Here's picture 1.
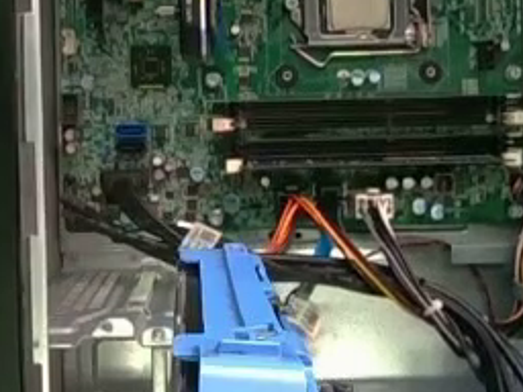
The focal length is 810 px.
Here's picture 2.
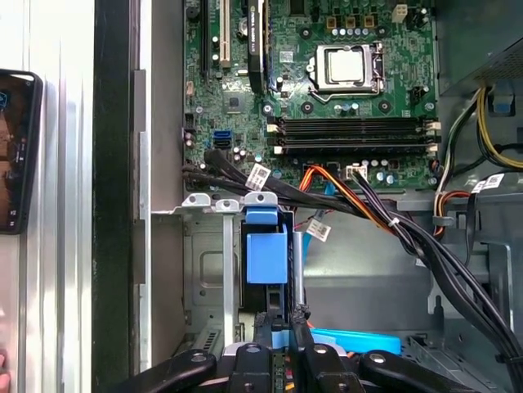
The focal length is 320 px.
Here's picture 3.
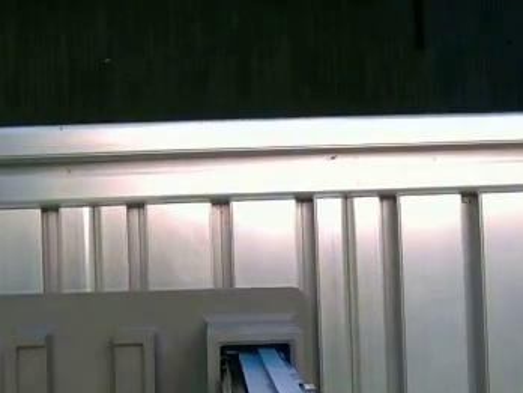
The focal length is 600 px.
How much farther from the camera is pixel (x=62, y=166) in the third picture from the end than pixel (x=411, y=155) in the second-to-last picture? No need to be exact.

11 centimetres

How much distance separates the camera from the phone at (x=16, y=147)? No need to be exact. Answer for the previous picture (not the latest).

around 32 centimetres

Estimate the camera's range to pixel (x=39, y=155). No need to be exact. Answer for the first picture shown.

around 27 centimetres

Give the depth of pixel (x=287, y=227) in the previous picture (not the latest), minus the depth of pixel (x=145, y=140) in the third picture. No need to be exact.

-10 centimetres

